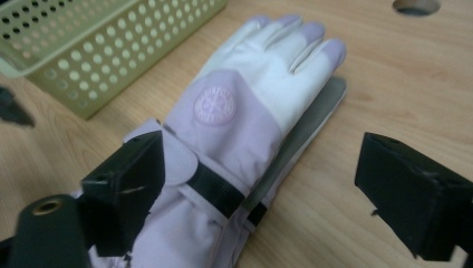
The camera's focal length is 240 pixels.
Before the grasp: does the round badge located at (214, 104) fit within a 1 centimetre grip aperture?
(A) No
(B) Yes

A

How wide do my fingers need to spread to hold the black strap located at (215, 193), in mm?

16 millimetres

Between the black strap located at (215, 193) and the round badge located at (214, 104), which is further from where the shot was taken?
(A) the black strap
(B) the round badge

B

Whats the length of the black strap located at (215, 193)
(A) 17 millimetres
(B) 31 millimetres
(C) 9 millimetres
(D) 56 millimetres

B

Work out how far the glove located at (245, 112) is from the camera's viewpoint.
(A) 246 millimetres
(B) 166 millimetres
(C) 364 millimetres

B

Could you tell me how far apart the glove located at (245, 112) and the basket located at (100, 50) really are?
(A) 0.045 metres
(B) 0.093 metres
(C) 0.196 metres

C

